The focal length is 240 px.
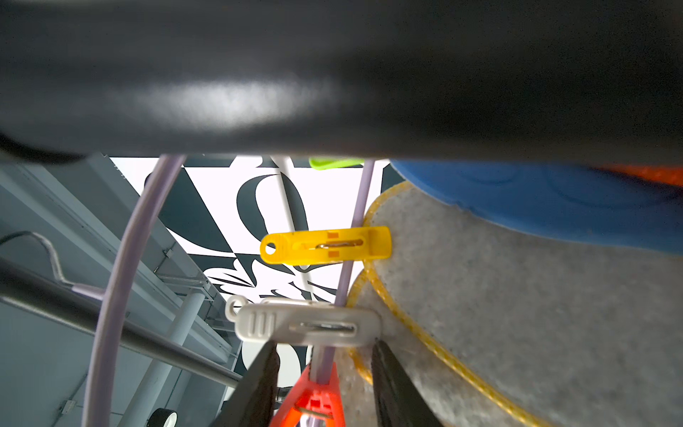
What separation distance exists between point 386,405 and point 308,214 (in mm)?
387

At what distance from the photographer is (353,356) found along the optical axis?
0.107 meters

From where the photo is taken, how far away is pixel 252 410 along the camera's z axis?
0.061m

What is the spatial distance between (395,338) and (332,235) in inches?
2.08

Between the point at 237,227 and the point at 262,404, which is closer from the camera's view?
the point at 262,404

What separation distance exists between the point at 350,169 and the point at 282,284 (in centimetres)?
40.5

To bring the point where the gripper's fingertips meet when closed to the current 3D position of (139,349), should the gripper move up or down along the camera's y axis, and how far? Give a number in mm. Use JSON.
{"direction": "down", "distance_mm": 63}

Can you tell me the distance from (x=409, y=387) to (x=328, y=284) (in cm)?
57.5

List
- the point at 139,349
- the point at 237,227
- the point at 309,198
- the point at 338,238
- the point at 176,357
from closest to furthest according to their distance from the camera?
the point at 338,238, the point at 139,349, the point at 176,357, the point at 309,198, the point at 237,227

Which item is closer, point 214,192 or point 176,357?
point 176,357

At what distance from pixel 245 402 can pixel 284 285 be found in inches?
24.71

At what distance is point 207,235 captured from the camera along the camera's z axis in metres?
0.541

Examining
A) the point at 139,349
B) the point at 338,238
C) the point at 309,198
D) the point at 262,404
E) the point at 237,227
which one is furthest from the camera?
the point at 237,227

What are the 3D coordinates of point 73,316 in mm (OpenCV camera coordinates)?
(-175, 65, 164)

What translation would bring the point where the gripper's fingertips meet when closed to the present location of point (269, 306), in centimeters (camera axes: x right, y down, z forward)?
(-2.6, -1.4, 0.8)

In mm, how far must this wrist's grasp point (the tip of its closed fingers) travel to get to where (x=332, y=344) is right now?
7

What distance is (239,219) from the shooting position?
48.8 centimetres

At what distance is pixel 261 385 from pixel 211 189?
429mm

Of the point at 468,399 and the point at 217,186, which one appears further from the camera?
the point at 217,186

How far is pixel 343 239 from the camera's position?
0.374ft

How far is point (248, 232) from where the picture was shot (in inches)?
20.25

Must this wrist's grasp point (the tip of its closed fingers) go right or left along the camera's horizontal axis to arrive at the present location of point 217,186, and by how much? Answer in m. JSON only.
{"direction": "left", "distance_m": 0.201}

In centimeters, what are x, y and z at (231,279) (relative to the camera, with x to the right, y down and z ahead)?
(-27.6, 16.8, 67.7)

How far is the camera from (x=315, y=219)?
1.517 feet

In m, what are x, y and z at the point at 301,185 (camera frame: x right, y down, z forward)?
(-0.048, -0.047, 0.407)

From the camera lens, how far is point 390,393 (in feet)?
0.238

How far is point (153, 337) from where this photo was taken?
0.751ft
